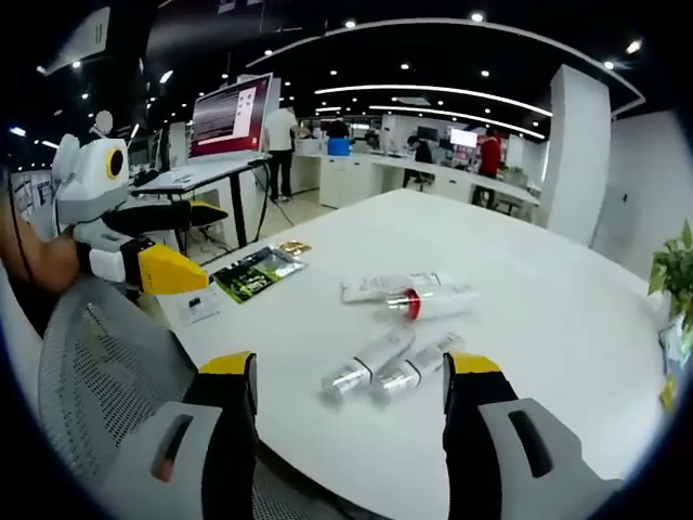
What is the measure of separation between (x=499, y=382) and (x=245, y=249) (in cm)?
49.9

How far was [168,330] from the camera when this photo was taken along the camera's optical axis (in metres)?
0.242

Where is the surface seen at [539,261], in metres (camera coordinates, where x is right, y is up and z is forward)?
(0.564, -0.017, 0.501)

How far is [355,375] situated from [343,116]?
6.115 m

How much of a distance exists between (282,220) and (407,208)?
2.130m

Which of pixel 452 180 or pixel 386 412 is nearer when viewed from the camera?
pixel 386 412

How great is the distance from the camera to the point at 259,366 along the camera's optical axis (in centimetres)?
22.6

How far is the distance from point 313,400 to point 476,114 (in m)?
6.765

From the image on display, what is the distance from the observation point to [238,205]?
71.7 cm

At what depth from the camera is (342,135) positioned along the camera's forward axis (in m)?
4.589

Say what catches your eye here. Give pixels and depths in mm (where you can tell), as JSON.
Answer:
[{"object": "small card", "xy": [198, 309], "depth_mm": 293}, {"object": "mesh chair", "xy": [97, 368]}, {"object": "red cap", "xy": [413, 303], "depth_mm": 298}, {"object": "flat white tube", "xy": [384, 286], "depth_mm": 349}, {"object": "green packet", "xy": [258, 271], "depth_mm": 397}]

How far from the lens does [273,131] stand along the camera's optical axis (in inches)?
112.93

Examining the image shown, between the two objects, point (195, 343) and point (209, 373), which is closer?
point (209, 373)

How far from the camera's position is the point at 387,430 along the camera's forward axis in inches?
6.61

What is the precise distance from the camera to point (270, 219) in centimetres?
270.4

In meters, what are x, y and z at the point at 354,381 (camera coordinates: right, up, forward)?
(0.006, -0.121, 0.196)

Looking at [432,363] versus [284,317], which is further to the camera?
[284,317]

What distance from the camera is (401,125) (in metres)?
5.055
